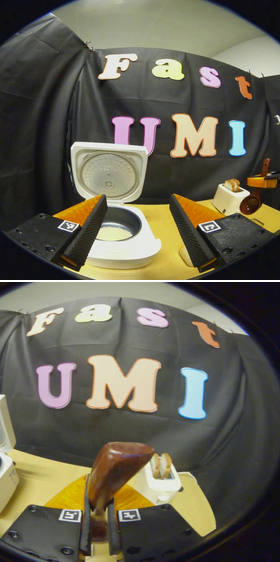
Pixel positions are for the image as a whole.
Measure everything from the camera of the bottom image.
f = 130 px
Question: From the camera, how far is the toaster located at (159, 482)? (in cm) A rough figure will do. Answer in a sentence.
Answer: Relative to the camera, the toaster located at (159, 482) sits at a depth of 37 cm.

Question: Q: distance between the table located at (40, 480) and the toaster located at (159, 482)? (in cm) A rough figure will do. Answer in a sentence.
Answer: The segment joining the table located at (40, 480) and the toaster located at (159, 482) has a length of 52 cm.

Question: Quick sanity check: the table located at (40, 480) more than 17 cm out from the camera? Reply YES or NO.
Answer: YES

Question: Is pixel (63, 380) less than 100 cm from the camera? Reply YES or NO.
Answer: YES

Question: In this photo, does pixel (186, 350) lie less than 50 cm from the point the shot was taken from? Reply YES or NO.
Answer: NO

